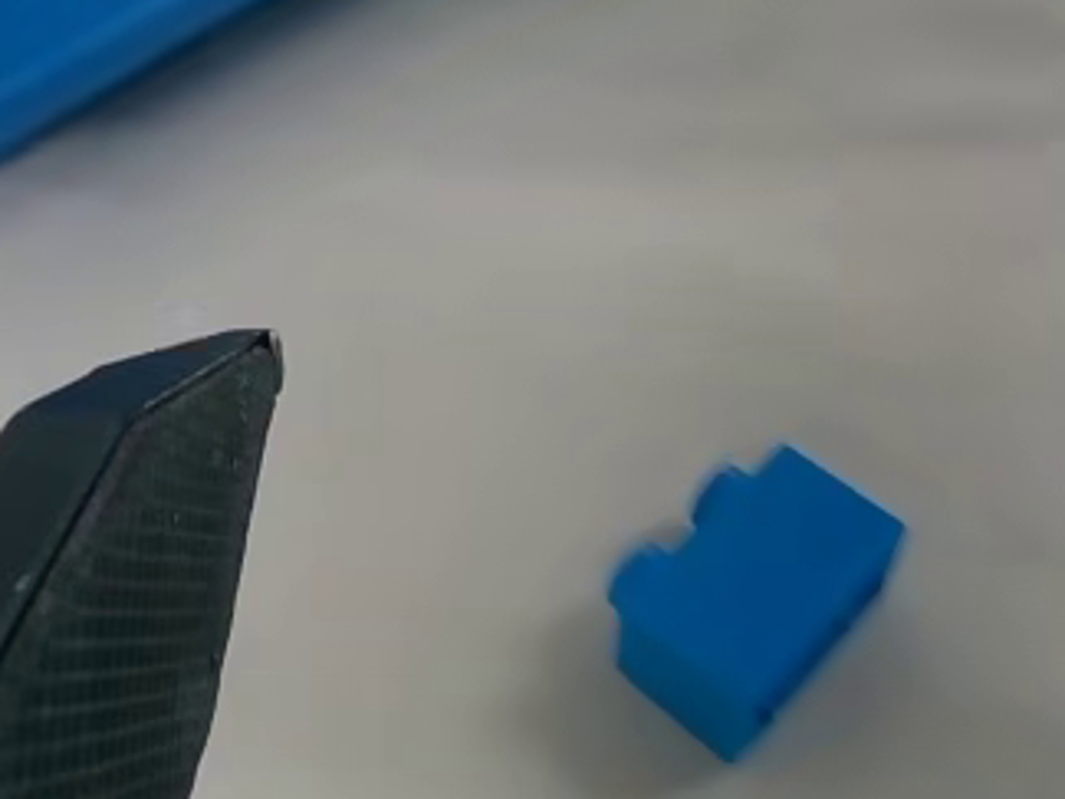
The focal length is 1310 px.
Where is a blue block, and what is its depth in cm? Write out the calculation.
Pixel: (734, 613)
Edges: (651, 700), (836, 477)
Apparent size = √((836 - 651)² + (700 - 477)²) = 290 px
Real size ≈ 3.4 cm
Depth = focal length × real size / apparent size = 1310 × 3.4 / 290 = 15.4 cm
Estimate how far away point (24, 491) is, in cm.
7.0
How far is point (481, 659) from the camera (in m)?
0.15
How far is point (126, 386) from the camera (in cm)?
8.2
